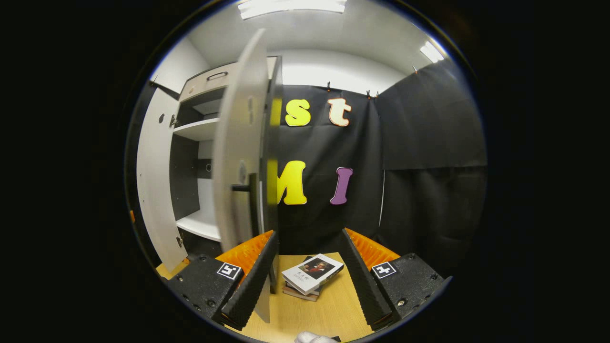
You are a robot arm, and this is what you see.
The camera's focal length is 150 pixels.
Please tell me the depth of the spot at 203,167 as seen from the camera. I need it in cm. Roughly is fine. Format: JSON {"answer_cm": 69}
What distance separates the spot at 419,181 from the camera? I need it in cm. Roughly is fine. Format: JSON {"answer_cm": 66}
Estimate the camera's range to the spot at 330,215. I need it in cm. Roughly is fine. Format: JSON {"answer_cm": 98}
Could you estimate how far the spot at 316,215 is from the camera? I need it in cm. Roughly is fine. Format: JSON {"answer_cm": 97}
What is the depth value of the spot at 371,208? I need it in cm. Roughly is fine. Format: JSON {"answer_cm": 99}
